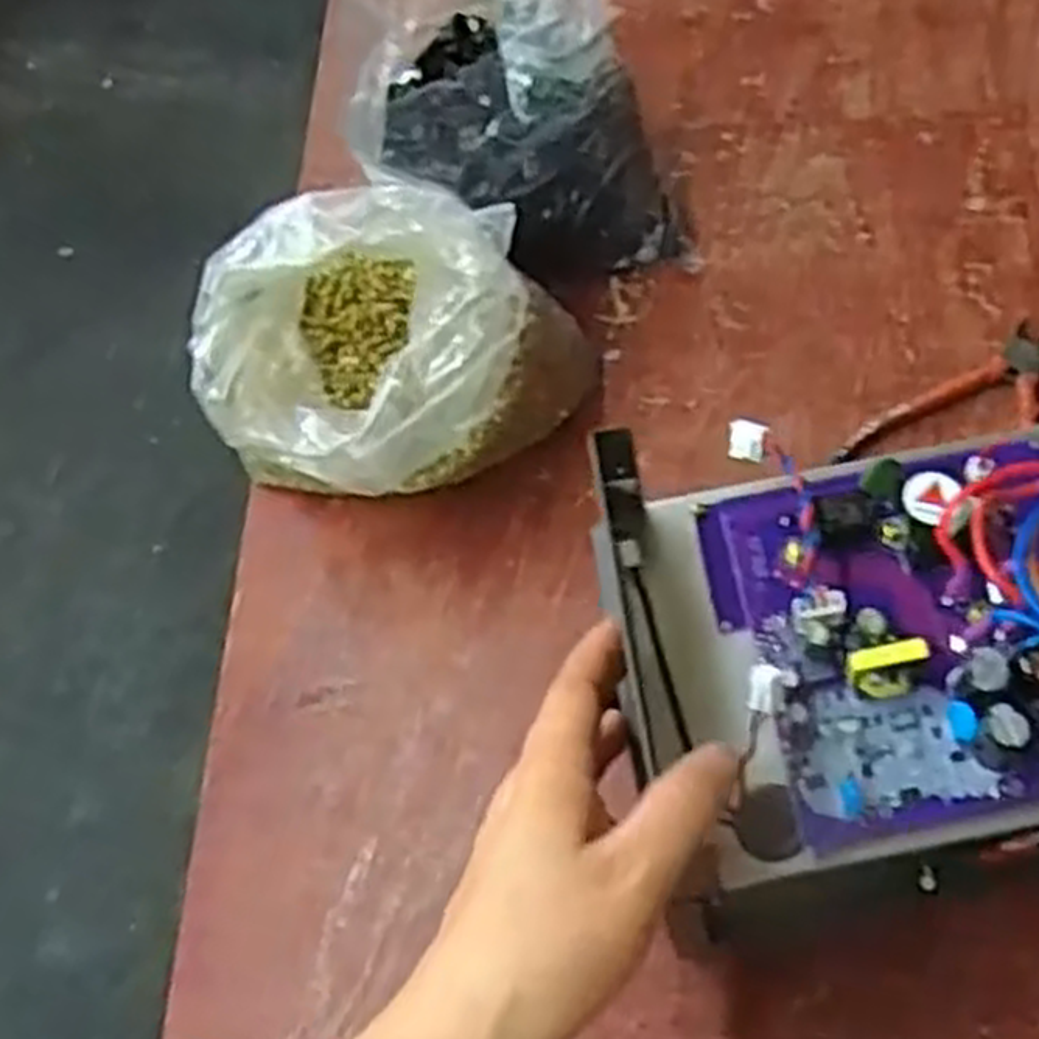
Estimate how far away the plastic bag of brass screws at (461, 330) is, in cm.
59.7
